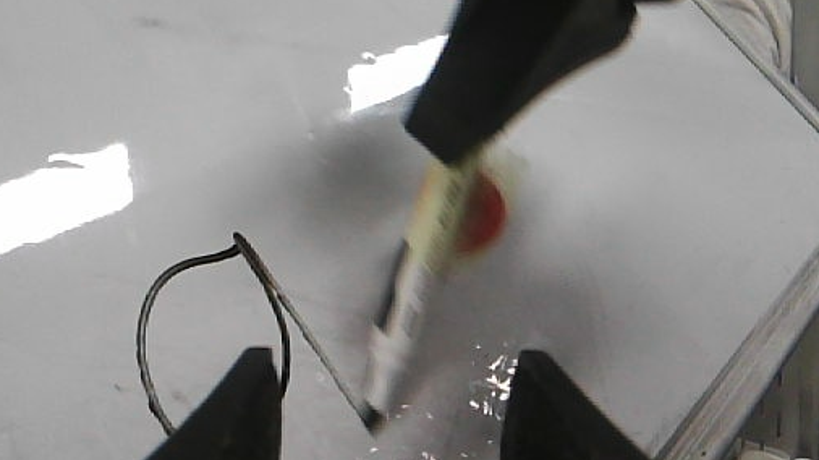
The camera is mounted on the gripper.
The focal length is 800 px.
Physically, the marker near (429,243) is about 88 millimeters in length.
